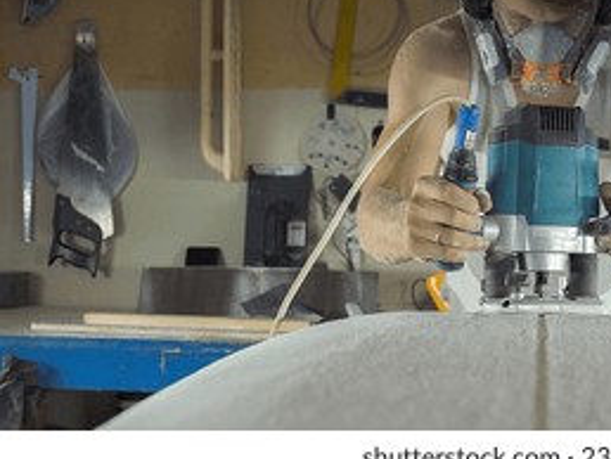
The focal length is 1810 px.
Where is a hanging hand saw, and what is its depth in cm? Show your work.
Location: (84, 157)
Edges: (84, 268), (88, 22)
Apparent size = sqrt((88 - 84)^2 + (268 - 22)^2) = 246 px
Actual size ≈ 50.5 cm
Distance = focal length * actual size / apparent size = 1810 * 50.5 / 246 = 371.6 cm
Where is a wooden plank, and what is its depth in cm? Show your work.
Location: (188, 322)
Edges: (84, 318), (309, 325)
Apparent size = sqrt((309 - 84)^2 + (325 - 318)^2) = 225 px
Actual size ≈ 43.6 cm
Distance = focal length * actual size / apparent size = 1810 * 43.6 / 225 = 350.7 cm
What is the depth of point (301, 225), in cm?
388.8
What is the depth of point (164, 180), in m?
3.854
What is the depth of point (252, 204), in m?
3.888
